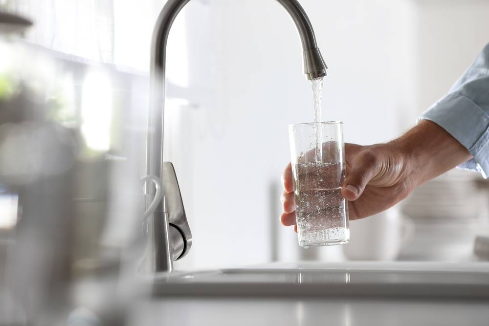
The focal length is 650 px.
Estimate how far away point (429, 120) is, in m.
1.031
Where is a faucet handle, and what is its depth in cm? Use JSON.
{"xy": [176, 209], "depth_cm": 74.0}
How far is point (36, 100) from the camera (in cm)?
44.9
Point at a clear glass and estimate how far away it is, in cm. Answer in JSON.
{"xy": [320, 183], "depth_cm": 74.2}
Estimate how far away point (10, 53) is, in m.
0.456
